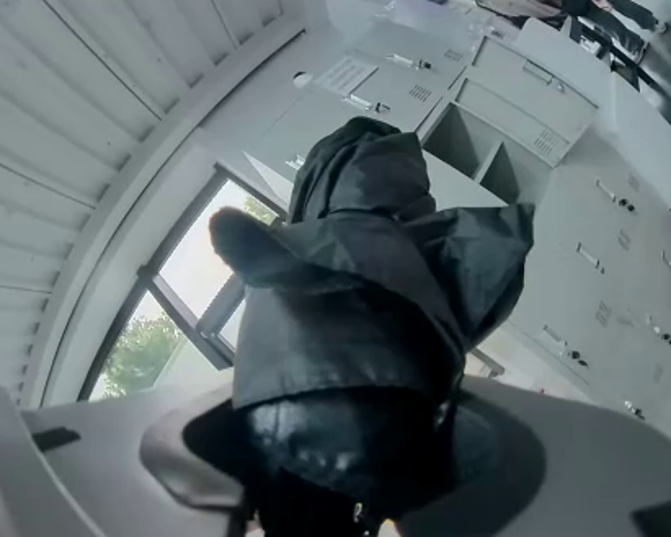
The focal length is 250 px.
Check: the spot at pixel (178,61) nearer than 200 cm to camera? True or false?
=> true
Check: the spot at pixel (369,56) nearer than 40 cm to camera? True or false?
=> false
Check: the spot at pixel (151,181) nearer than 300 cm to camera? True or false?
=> true
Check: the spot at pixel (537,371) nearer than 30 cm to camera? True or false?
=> false
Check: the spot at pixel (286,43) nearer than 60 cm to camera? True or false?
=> false
